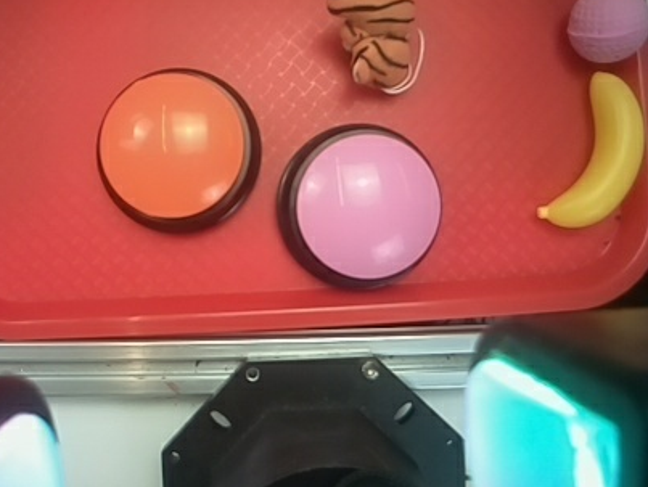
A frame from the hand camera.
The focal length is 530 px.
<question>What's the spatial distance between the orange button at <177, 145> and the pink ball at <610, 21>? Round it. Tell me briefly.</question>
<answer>Roughly 9 inches.</answer>
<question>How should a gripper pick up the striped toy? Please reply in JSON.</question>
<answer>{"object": "striped toy", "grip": "gently around the body", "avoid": "snagging the thin white cord"}</answer>
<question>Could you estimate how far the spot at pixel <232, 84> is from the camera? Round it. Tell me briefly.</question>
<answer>11 inches.</answer>
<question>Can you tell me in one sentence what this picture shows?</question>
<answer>A red tray holds two domed buttons, one orange and one pink, along with a striped toy, a yellow banana and a pinkish-purple ball, with parts of a gripper in the foreground.</answer>
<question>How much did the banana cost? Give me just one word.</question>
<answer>Unknown</answer>
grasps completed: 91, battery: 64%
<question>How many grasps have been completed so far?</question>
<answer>91 grasps</answer>
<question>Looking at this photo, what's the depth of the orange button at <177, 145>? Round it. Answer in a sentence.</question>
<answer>I'd estimate 10 inches.</answer>
